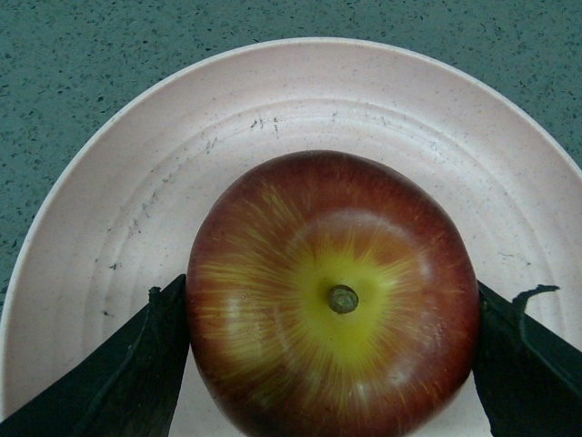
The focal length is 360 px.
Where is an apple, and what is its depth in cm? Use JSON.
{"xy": [332, 293], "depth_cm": 7.8}
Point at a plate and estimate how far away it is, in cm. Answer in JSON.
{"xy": [115, 225], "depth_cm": 13.9}
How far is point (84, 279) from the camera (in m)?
0.133
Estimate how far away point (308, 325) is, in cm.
7.6
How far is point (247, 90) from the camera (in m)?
0.152
